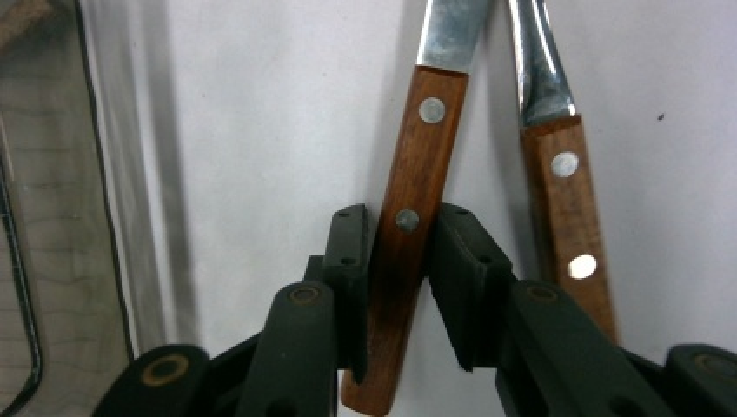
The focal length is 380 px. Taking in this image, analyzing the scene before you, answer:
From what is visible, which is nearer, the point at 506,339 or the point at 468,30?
the point at 506,339

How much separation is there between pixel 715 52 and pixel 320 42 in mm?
97

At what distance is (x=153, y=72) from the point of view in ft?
0.346

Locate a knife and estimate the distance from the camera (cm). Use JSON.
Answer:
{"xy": [416, 200], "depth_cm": 8.5}

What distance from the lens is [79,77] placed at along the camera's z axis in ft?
0.332

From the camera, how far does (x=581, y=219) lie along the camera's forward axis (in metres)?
0.091

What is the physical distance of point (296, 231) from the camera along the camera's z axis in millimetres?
110

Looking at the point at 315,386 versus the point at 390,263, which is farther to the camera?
the point at 390,263

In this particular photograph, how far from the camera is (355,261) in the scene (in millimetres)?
72

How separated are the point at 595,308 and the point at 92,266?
13.0 cm

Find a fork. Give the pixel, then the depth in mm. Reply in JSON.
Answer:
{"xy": [562, 174], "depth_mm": 91}

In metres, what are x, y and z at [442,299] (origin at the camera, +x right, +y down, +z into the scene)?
(0.017, 0.021, 0.084)

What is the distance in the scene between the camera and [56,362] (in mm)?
94

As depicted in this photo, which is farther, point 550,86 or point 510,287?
point 550,86

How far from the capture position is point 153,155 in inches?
4.34

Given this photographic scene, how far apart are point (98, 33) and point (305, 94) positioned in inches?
2.43

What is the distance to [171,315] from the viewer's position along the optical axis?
11.9 centimetres

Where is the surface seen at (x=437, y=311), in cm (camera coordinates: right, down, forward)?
(2.1, 3.0, 11.0)

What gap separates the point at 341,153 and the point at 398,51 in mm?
31
